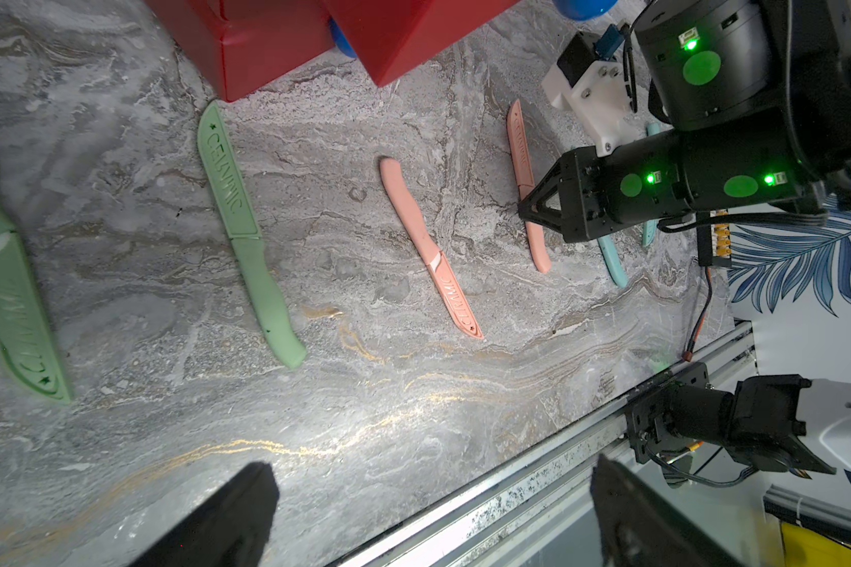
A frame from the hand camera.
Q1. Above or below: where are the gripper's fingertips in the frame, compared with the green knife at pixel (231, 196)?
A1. below

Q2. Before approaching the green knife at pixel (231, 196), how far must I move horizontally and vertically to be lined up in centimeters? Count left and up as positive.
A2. [13.3, 3.8]

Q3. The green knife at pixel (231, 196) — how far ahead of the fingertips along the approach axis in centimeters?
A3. 16.3

